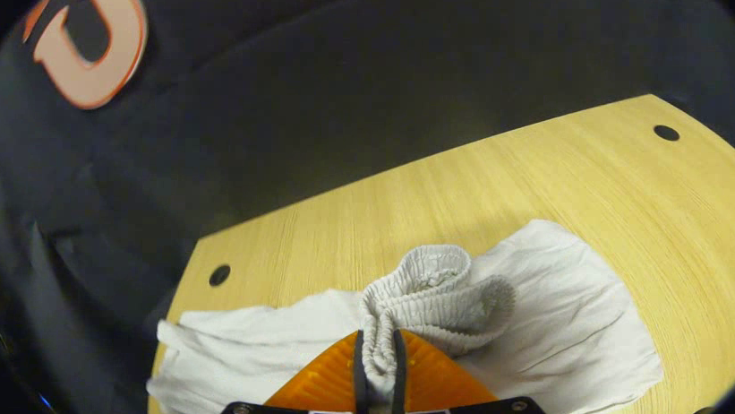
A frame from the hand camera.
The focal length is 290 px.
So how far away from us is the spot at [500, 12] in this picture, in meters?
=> approx. 0.319 meters
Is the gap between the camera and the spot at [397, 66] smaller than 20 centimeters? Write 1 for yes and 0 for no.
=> 0
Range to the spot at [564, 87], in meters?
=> approx. 0.426 meters
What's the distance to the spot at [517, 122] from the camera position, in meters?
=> approx. 0.479 meters
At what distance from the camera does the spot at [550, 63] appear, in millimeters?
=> approx. 391 millimeters
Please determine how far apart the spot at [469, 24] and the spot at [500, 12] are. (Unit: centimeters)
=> approx. 6.4 centimeters
